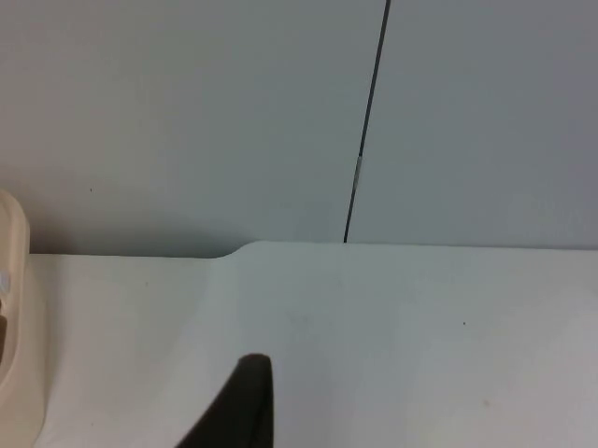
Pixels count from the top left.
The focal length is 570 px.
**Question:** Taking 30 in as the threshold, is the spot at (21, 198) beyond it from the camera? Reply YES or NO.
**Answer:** NO

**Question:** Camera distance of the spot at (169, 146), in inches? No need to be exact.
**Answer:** 22 in

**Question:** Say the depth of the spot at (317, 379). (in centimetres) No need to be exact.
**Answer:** 59 cm

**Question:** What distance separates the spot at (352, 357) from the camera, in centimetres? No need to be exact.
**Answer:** 61 cm

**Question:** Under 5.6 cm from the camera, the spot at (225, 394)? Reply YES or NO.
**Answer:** NO

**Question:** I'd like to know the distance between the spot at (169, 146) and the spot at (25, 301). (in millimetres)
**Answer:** 196 mm

